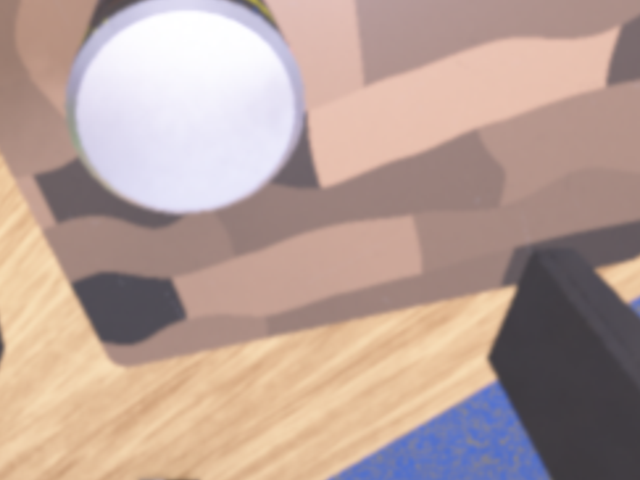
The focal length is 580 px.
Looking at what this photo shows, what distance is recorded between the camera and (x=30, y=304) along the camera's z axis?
0.338 m

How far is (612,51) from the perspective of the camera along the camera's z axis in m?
0.317

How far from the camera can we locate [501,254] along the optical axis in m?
0.389

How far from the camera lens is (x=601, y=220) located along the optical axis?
38.7cm

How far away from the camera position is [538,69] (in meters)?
0.314

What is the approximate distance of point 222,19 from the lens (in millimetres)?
152

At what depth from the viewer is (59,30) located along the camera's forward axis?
24.0cm
